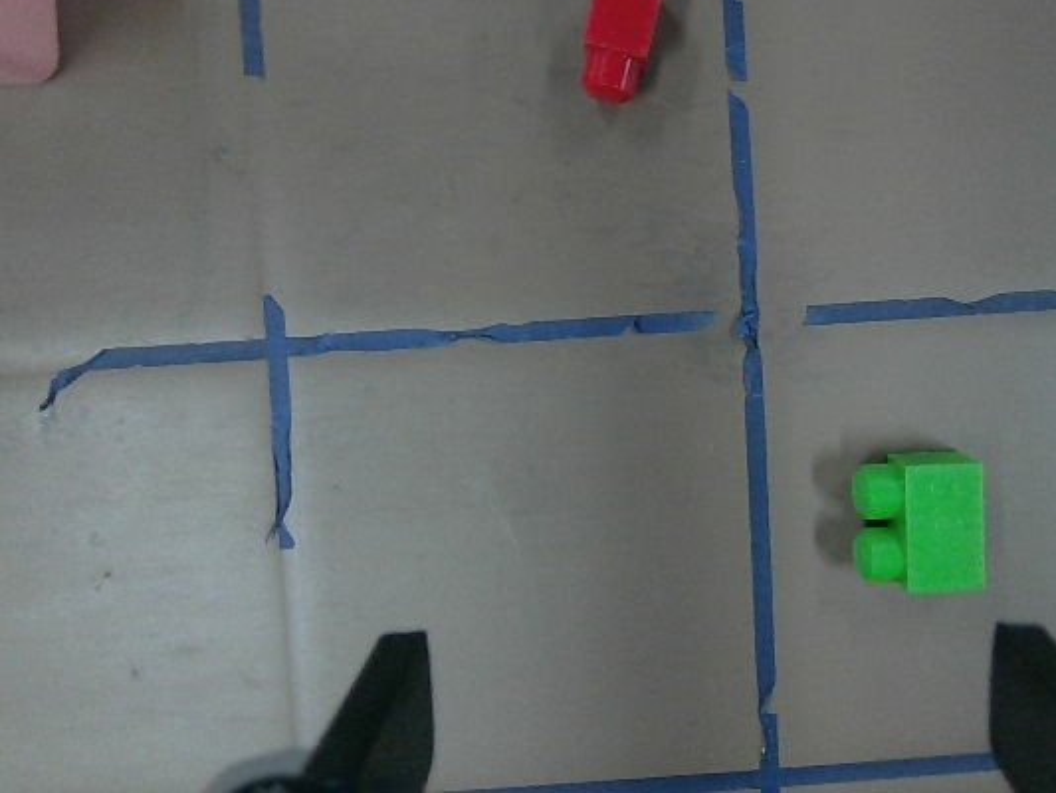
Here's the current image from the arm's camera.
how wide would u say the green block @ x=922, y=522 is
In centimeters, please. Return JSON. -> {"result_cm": 5.9}
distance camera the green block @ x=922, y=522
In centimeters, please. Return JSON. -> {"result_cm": 43.9}
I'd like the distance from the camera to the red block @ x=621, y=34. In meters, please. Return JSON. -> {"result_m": 0.425}
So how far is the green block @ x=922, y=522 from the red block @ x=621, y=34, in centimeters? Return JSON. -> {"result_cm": 27.0}
